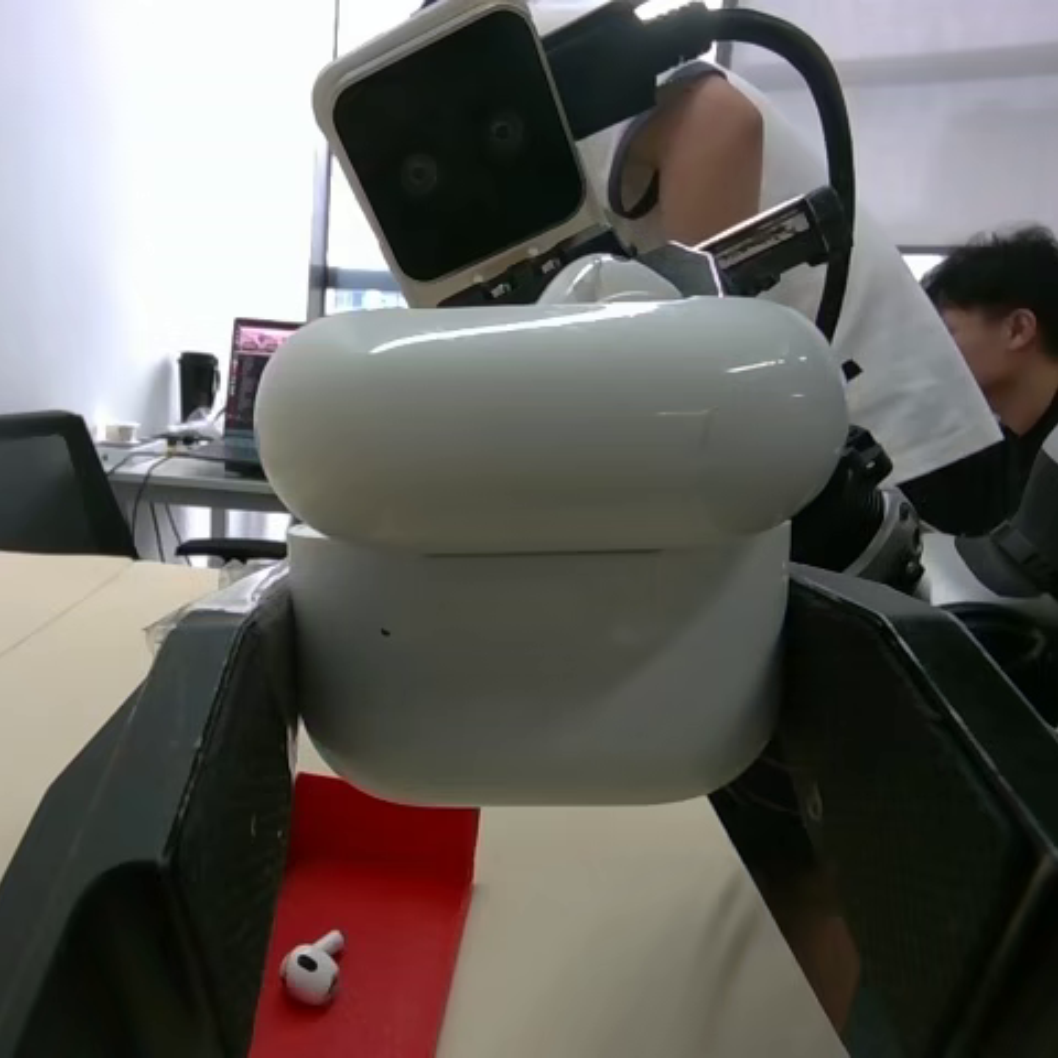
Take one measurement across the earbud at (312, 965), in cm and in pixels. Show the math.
Actual span ≈ 1.7 cm
Edge pixels: (282, 961), (339, 970)
Span in the image = √((339 − 282)² + (970 − 961)²) = 58 px
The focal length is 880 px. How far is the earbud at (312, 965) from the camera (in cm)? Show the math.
Depth = focal length × actual span ÷ span in the image = 880 × 1.7 ÷ 58 = 25.8 cm
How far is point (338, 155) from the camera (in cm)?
17.1
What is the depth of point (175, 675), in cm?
7.5
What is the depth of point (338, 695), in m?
0.092
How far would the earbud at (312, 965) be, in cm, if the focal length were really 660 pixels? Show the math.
Depth = focal length × actual span ÷ span in the image = 660 × 1.7 ÷ 58 = 19.3 cm
